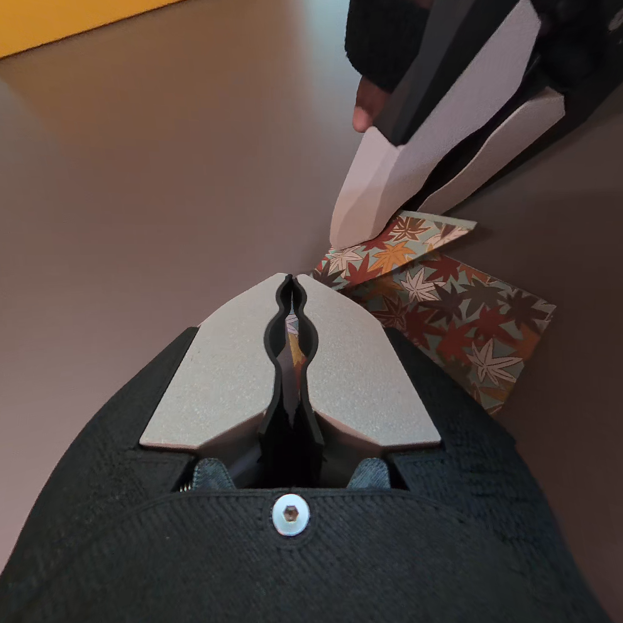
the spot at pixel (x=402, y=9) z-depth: 9.2 cm.
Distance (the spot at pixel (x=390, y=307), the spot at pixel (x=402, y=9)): 10.2 cm.
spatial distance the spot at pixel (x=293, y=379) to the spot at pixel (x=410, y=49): 12.6 cm.
